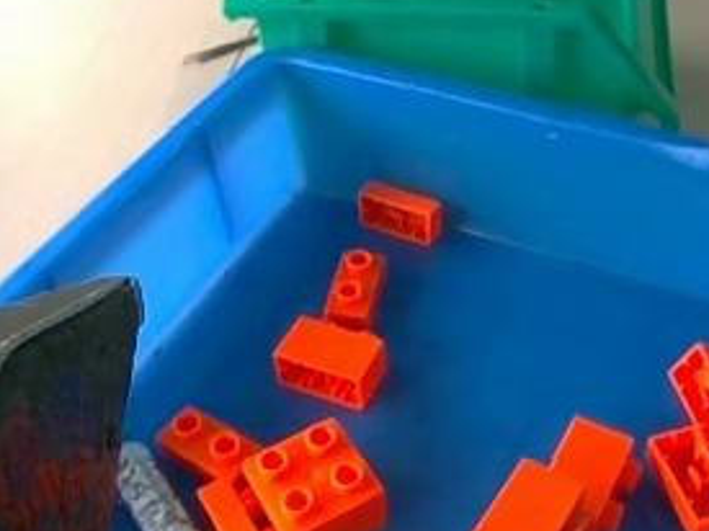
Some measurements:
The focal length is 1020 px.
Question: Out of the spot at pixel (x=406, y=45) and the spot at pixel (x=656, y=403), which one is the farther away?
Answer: The spot at pixel (x=406, y=45).

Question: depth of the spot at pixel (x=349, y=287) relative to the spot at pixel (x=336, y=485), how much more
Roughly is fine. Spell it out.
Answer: Six centimetres.

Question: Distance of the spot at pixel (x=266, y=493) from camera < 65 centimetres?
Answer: Yes.

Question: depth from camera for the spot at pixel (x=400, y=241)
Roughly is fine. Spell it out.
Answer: Thirty-five centimetres.

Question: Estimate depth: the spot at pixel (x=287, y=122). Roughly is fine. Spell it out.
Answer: Thirty-six centimetres.

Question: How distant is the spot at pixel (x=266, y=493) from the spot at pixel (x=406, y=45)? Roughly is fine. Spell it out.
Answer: Sixteen centimetres.

